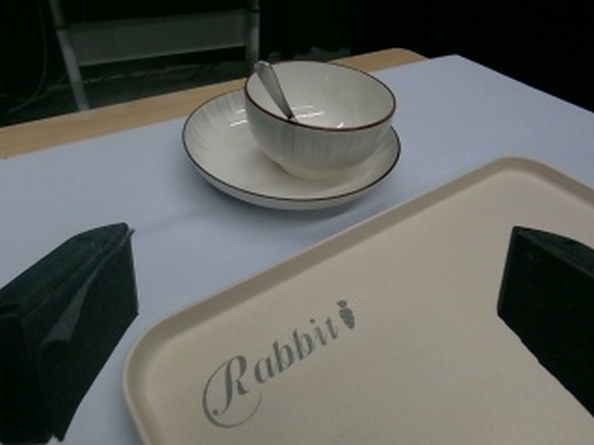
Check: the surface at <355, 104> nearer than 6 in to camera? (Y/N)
N
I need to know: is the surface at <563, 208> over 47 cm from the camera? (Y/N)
N
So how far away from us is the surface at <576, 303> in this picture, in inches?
3
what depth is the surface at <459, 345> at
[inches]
9
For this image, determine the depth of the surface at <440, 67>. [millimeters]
565
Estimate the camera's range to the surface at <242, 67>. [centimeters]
215
